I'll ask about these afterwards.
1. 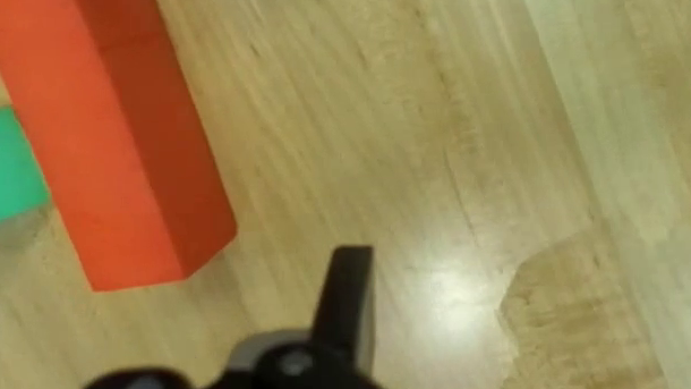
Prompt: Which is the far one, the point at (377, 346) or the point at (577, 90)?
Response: point at (377, 346)

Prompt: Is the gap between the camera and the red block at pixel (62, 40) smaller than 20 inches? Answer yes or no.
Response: yes

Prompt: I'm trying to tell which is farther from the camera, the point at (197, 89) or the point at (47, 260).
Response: point at (47, 260)

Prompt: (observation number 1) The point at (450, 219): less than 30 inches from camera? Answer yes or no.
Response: yes

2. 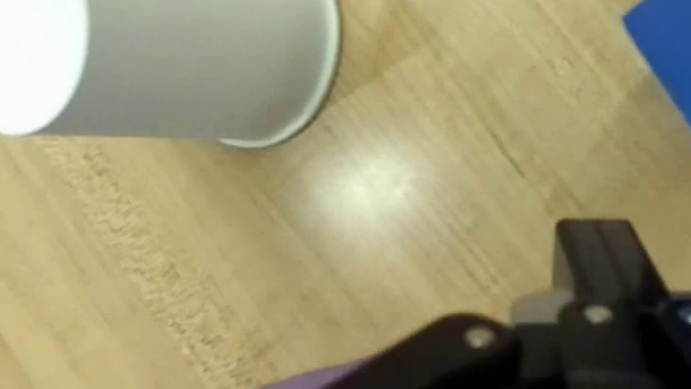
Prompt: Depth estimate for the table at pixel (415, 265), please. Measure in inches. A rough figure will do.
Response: 10

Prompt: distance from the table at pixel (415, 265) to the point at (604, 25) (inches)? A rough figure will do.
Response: 4

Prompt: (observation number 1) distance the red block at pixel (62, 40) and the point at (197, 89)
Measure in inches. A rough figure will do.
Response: 2

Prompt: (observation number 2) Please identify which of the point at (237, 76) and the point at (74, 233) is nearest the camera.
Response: point at (237, 76)

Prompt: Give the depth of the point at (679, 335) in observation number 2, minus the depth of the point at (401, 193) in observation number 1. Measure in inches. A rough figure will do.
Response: -6

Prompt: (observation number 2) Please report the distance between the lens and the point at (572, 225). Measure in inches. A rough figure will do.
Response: 6

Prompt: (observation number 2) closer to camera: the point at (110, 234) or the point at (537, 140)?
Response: point at (537, 140)

